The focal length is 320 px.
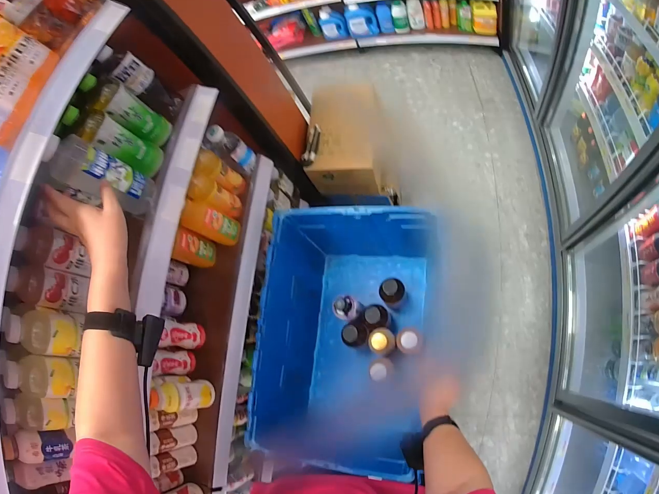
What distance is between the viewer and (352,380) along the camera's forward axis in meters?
0.918

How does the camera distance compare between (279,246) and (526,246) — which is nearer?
(279,246)

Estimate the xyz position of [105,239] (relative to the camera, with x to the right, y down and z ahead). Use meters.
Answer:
(-0.271, -0.016, 0.320)

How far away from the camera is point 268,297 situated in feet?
2.451

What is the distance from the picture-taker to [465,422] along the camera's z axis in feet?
3.710

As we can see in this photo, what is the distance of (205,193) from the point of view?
674 millimetres

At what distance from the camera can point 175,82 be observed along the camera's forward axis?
0.553 meters

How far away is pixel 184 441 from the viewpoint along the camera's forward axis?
0.610m

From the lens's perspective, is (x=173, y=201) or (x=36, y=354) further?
(x=173, y=201)

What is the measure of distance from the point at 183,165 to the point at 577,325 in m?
1.390

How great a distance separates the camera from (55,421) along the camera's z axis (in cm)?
29.7

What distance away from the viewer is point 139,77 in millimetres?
433

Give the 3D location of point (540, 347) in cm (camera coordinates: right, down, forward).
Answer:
(96.1, 40.7, 114.3)

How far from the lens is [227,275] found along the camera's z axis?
0.775 metres

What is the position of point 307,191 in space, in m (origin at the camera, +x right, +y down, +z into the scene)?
(-0.073, -0.193, 1.100)

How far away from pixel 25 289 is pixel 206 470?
2.056ft

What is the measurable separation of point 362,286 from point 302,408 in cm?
41.6

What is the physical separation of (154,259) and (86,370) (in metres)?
0.240

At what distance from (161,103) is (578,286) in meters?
1.472

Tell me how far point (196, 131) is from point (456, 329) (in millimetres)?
1194

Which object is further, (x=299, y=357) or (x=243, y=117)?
(x=299, y=357)

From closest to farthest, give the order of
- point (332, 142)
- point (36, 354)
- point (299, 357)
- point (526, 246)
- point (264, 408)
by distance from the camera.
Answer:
1. point (36, 354)
2. point (264, 408)
3. point (299, 357)
4. point (332, 142)
5. point (526, 246)

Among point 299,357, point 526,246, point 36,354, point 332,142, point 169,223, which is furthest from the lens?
point 526,246
